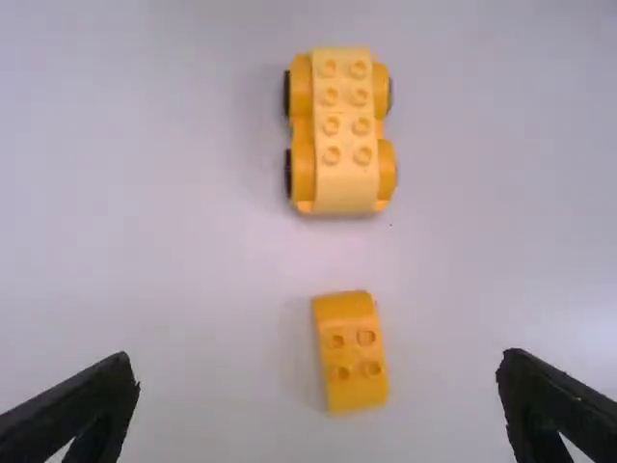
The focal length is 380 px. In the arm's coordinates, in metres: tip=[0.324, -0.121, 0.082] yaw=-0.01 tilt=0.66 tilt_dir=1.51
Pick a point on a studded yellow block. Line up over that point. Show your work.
Studded yellow block: at (345, 315)
Spot straight below the gripper: (310, 338)
Error right in the picture ≈ 0.017 m
Error up in the picture ≈ 0.012 m
Picture right, in the arm's axes = (cos(yaw), sin(yaw)) = (cos(-0.01), sin(-0.01)) = (1.000, -0.010)
Picture up, in the arm's axes = (-sin(yaw), cos(yaw)) = (0.010, 1.000)
Move = error right · picture right + error up · picture up = 0.017 · (1.000, -0.010) + 0.012 · (0.010, 1.000) = (0.017, 0.012) m
New position = tip + move = (0.324, -0.121) + (0.017, 0.012) = (0.341, -0.109) m
Distance to move = √(0.017² + 0.012²) = 0.021 m
Lined up before moving (within 0.02 m)? 0.021 ≥ 0.02, so no
